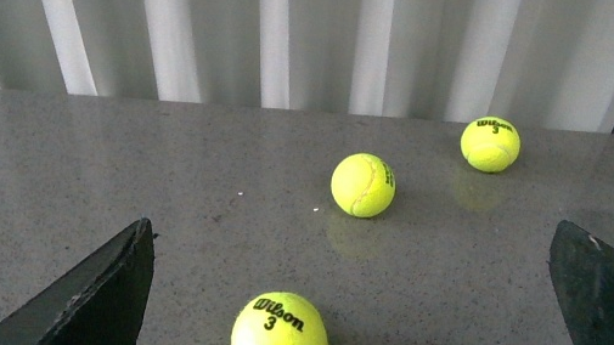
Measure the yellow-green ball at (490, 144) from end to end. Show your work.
Actual size: about 6.8 cm
Edges: (461, 144), (519, 144)
Apparent size = 519 - 461 = 58 px
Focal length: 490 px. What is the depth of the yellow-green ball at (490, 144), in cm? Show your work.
Depth = focal length * actual size / apparent size = 490 * 6.8 / 58 = 57.4 cm
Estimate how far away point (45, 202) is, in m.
0.518
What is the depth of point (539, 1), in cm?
61.9
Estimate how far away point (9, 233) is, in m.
0.474
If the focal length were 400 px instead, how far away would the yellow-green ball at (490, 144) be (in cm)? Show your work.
Depth = focal length * actual size / apparent size = 400 * 6.8 / 58 = 46.9 cm
